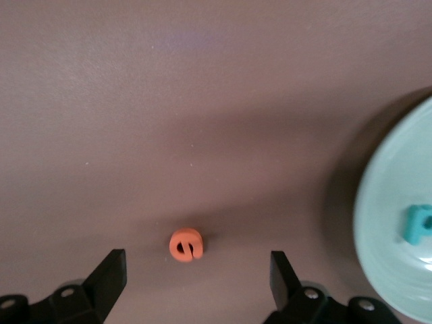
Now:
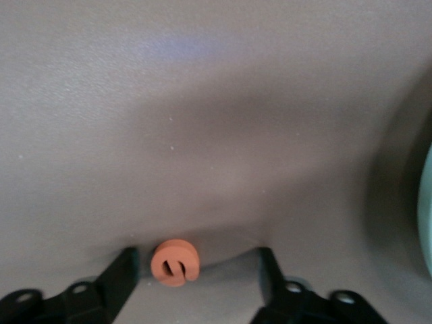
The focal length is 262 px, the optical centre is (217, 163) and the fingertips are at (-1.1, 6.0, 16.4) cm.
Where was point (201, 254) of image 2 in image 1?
[205, 239]
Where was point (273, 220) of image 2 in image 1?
[256, 217]
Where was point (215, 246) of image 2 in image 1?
[215, 234]
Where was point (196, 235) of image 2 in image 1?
[202, 226]
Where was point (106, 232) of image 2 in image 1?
[139, 219]
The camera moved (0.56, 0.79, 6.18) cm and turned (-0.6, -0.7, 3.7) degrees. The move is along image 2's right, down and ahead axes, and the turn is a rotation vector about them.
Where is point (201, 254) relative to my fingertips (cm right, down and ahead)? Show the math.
Match in image 1: (205, 239)
Lens distortion: small
With the camera's turn undone = (205, 239) rotated by (0.6, 0.7, -3.7) degrees = (213, 237)
Disparity in y = 237 - 254 = -17 px
Pixels from centre = 237 - 163 = 74 px
Depth = (focal length × move down - pixels from centre × move ahead) / disparity = (262 × 0.79 - 74 × 6.18) / (-17) = (206.98 - 457.32) / (-17) = -250.34 / (-17) = 14.7 cm
Right of the camera = (x - centre x) × depth / focal length = (201 - 217) × 14.7 / 262 = -0.9 cm
Down from the camera = (y - centre y) × depth / focal length = (254 - 163) × 14.7 / 262 = 5.1 cm
From the fingertips = (right, down, depth) - fingertips = (-0.9, 5.1, 14.7) - (-1.1, 6.0, 16.4) = (0.2, -0.9, -1.7) cm
Between the fingers? maybe
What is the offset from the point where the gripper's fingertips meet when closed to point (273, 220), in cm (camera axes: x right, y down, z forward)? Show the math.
Match in image 1: (256, 217)
Lens distortion: small
With the camera's turn undone = (256, 217) rotated by (0.6, 0.7, -3.7) degrees = (263, 212)
Disparity in x = 263 - 273 = -10 px
Pixels from centre = 263 - 217 = 46 px
Depth = (focal length × move right - pixels from centre × move ahead) / disparity = (262 × 0.56 - 46 × 6.18) / (-10) = (146.72 - 284.28) / (-10) = -137.56 / (-10) = 13.8 cm
Right of the camera = (x - centre x) × depth / focal length = (273 - 217) × 13.8 / 262 = 2.9 cm
Down from the camera = (y - centre y) × depth / focal length = (220 - 163) × 13.8 / 262 = 3.0 cm
From the fingertips = (right, down, depth) - fingertips = (2.9, 3.0, 13.8) - (-1.1, 6.0, 16.4) = (4.0, -3.0, -2.6) cm
Between the fingers? no
